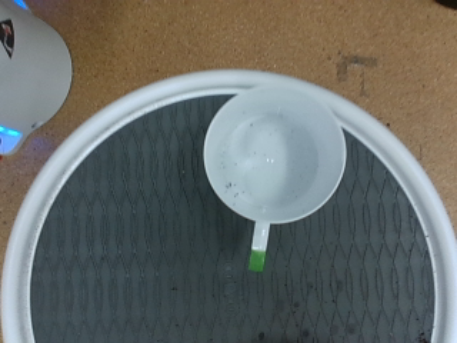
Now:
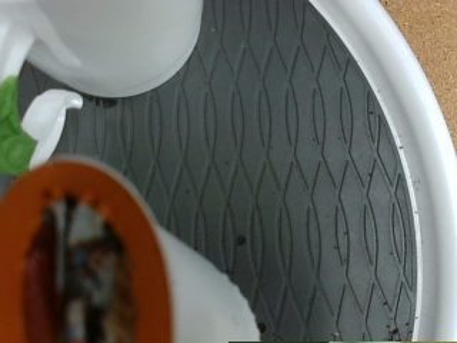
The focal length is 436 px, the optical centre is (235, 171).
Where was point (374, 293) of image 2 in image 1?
[412, 313]
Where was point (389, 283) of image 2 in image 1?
[419, 309]
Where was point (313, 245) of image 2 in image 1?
[379, 288]
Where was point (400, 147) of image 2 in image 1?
[426, 236]
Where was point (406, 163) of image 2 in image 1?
[430, 245]
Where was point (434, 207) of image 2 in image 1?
[444, 270]
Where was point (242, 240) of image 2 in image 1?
[340, 285]
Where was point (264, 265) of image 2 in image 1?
[353, 298]
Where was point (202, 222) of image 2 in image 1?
[319, 274]
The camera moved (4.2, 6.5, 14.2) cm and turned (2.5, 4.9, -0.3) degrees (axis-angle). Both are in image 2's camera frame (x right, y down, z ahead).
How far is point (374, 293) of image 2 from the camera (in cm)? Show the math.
In image 1: (412, 313)
Lens distortion: small
Corrected for the turn = (412, 313) rotated by (-2.5, -4.9, 0.3) degrees = (371, 331)
Disparity in y = 331 - 293 = 38 px
Pixels from centre = 331 - 171 = 160 px
Depth = (focal length * move down - pixels from centre * move ahead) / disparity = (436 * 6.5 - 160 * 14.2) / 38 = (2834 - 2272) / 38 = 562 / 38 = 14.8 cm
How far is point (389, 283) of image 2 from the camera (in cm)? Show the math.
In image 1: (419, 309)
Lens distortion: small
Corrected for the turn = (419, 309) rotated by (-2.5, -4.9, 0.3) degrees = (378, 326)
Disparity in y = 326 - 283 = 43 px
Pixels from centre = 326 - 171 = 155 px
Depth = (focal length * move down - pixels from centre * move ahead) / disparity = (436 * 6.5 - 155 * 14.2) / 43 = (2834 - 2201) / 43 = 633 / 43 = 14.7 cm
